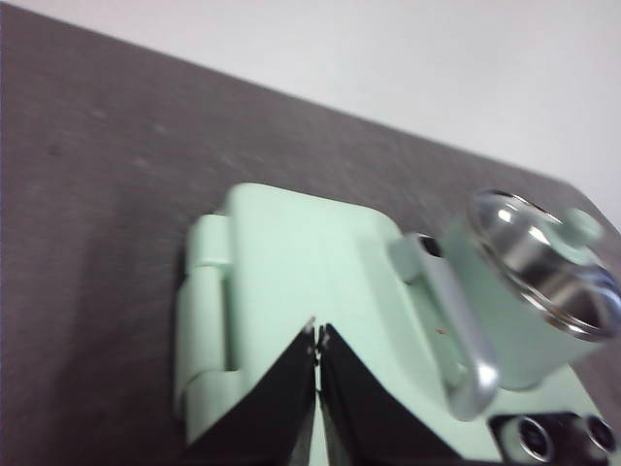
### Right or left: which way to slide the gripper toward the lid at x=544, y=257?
Right.

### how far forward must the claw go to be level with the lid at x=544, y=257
9 inches.

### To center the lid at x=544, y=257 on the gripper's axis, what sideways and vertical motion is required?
Right 7 inches, then down 3 inches.

